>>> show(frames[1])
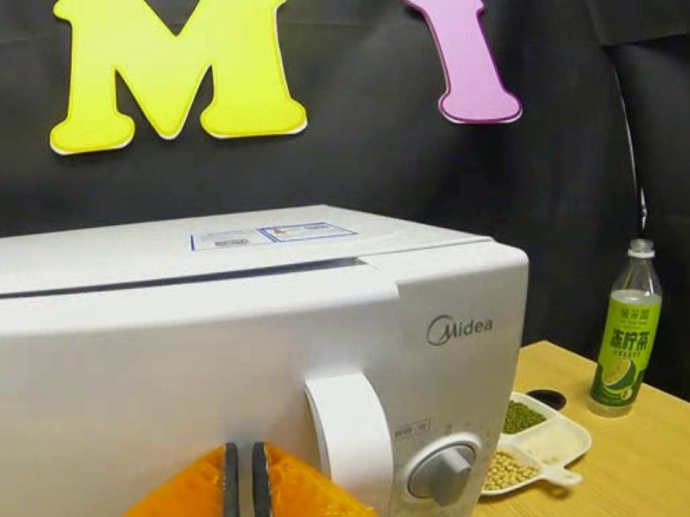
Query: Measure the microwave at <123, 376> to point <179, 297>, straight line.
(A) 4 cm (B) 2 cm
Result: A
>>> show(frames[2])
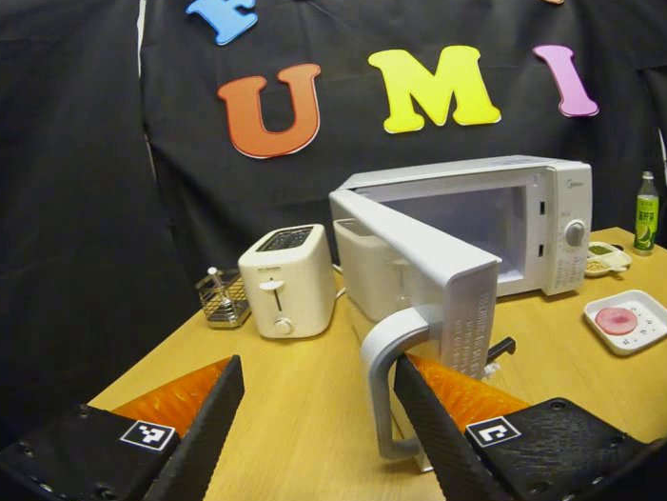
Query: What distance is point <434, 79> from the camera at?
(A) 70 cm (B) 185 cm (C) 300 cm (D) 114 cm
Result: A
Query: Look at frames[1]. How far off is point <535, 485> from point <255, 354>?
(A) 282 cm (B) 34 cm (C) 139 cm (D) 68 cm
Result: B
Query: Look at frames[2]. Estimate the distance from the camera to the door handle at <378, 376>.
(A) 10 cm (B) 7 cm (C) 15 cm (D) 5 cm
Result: C
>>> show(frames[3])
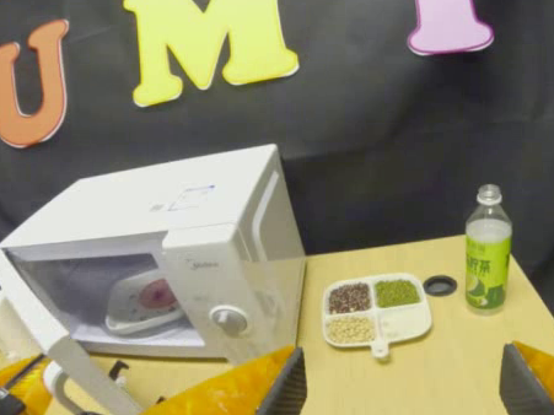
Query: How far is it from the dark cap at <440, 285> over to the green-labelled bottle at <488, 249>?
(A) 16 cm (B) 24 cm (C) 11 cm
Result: A
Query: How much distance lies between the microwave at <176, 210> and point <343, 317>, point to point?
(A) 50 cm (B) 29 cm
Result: B
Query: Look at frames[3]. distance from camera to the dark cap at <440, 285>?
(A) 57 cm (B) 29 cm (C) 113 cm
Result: A
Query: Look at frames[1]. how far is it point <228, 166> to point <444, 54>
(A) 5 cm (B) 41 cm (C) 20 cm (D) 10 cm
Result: B
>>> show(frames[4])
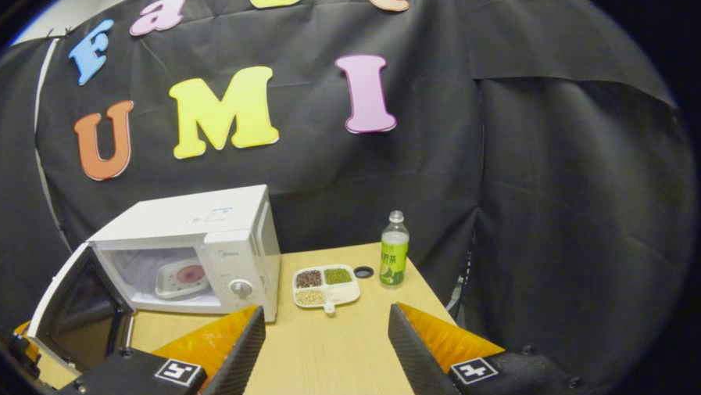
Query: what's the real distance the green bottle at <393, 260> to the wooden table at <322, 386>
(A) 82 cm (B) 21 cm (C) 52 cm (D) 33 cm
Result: D
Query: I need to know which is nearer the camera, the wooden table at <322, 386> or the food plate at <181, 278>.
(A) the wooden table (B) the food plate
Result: A
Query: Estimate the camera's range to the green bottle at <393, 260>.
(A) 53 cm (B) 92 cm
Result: A
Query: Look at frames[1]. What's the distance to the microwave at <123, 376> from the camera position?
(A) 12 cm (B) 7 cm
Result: A
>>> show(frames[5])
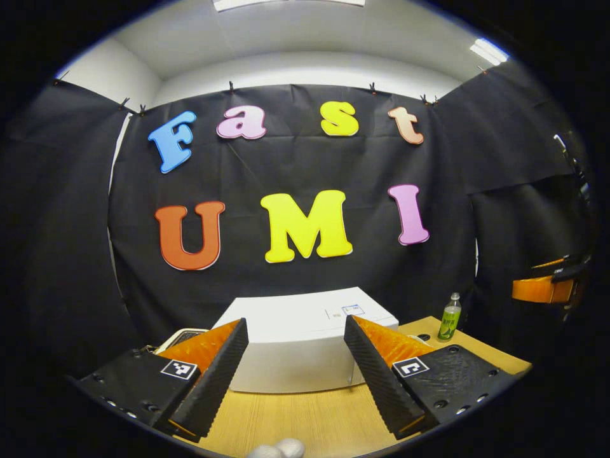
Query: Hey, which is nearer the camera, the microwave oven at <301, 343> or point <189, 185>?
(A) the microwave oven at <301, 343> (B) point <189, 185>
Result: A
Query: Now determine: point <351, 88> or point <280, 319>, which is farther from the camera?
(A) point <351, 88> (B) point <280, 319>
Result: A
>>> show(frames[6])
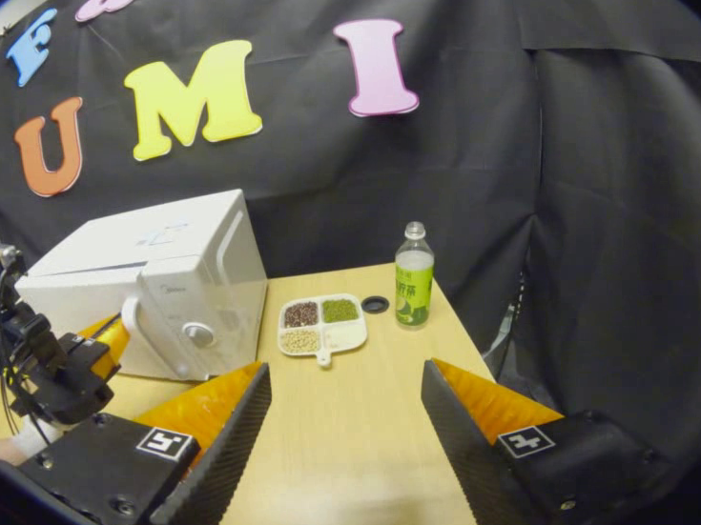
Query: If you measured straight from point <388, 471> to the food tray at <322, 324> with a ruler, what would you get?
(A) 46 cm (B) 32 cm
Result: B
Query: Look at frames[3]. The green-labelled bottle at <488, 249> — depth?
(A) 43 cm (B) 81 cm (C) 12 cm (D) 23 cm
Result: A
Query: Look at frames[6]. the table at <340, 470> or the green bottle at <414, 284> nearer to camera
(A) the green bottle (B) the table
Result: B
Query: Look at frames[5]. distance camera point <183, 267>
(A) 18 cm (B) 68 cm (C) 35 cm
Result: B
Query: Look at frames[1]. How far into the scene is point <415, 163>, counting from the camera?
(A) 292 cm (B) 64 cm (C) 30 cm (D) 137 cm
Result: B
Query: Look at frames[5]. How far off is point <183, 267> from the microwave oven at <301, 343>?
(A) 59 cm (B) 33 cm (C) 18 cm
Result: A
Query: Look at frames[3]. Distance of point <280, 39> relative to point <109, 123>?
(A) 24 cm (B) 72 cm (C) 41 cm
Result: C
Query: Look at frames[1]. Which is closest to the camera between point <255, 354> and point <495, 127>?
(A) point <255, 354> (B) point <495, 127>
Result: A
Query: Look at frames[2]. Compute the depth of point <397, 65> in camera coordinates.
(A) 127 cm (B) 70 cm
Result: B
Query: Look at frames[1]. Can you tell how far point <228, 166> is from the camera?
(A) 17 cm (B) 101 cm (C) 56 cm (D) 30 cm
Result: C
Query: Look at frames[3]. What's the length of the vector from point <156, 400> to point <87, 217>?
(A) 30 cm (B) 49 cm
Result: A
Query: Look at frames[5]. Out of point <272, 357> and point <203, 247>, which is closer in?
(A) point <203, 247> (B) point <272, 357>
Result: B
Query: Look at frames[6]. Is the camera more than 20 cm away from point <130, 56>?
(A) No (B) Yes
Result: B
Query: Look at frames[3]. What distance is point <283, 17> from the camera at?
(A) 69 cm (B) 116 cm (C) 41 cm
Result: A
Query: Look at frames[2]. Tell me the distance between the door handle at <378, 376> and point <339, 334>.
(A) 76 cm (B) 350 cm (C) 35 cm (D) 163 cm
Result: C
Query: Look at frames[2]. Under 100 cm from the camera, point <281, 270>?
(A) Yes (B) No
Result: A
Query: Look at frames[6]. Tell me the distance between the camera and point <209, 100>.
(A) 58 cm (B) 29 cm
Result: A
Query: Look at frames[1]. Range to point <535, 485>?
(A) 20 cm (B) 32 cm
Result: B
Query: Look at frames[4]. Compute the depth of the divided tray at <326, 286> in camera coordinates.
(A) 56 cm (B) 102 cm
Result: A
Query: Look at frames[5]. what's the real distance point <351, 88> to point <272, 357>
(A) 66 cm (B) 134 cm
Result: B
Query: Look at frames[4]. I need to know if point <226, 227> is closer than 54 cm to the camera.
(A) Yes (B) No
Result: A
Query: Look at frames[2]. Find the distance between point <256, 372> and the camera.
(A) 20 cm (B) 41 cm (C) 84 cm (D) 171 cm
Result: B
